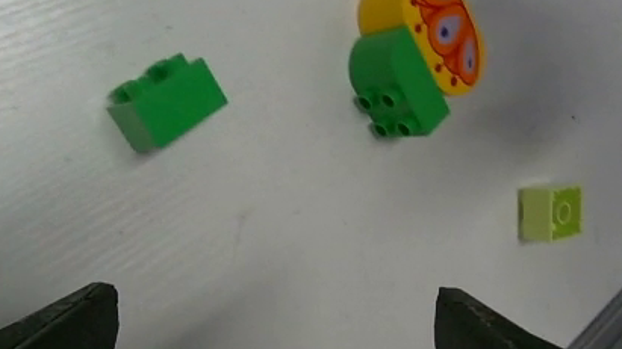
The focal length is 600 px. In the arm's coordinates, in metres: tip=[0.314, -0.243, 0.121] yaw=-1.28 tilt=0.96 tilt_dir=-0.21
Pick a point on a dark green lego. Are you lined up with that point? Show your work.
Dark green lego: at (156, 108)
Where the gripper would land, going straight down: (134, 255)
Offset right in the picture ~ -0.001 m
Offset up in the picture ~ 0.055 m
Picture right, in the arm's axes = (cos(yaw), sin(yaw)) = (cos(-1.28), sin(-1.28)) = (0.287, -0.958)
Picture up, in the arm's axes = (-sin(yaw), cos(yaw)) = (0.958, 0.287)
Move = offset right * picture right + offset up * picture up = -0.001 * (0.287, -0.958) + 0.055 * (0.958, 0.287) = (0.052, 0.017) m
New position = tip + move = (0.314, -0.243) + (0.052, 0.017) = (0.366, -0.226) m
Length of the move = sqrt(0.052**2 + 0.017**2) = 0.055 m
Lined up (within 0.02 m)? 0.055 >= 0.02, so no
